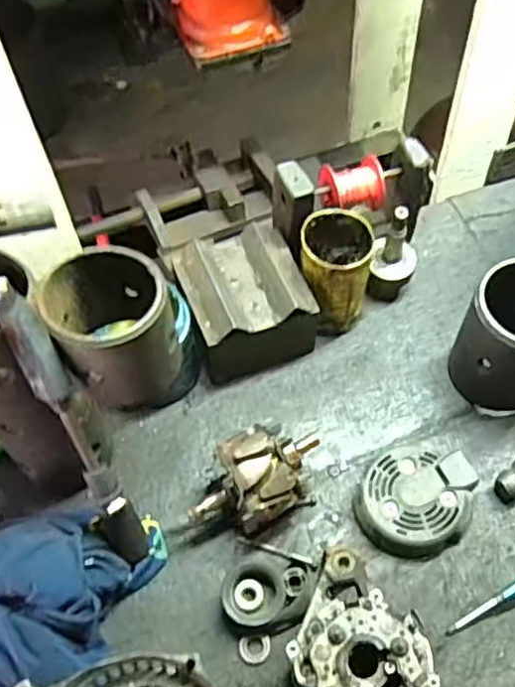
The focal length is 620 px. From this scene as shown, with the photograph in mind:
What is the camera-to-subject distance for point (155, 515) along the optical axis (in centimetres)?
60.0

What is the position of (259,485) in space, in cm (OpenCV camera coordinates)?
(0.3, 12.9, 54.0)

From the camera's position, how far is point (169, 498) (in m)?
0.613

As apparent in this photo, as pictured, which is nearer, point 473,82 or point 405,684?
point 405,684

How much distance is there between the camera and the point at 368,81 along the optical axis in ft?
3.962

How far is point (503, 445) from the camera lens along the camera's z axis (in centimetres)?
63.7

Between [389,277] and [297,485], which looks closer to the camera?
[297,485]

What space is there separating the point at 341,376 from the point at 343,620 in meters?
0.298

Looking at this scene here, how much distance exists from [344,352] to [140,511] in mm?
283

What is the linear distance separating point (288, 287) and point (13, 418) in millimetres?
286

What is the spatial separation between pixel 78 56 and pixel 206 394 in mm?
2130

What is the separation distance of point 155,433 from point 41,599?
0.216m

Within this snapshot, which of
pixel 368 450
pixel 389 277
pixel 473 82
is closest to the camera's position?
pixel 368 450

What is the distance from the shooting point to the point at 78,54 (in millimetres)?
2483

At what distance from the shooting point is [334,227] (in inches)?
27.65

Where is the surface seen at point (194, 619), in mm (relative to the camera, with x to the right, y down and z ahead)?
(-59, 259, 548)

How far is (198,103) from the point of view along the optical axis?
2.563 m

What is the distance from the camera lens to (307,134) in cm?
254.4

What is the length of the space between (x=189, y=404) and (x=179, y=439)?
41mm

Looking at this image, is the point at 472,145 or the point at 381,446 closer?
the point at 381,446

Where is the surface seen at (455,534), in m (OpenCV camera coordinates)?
(0.192, 0.185, 0.560)

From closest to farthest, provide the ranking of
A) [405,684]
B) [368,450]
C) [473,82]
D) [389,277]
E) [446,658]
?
[405,684] → [446,658] → [368,450] → [389,277] → [473,82]

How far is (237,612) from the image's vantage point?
530 mm
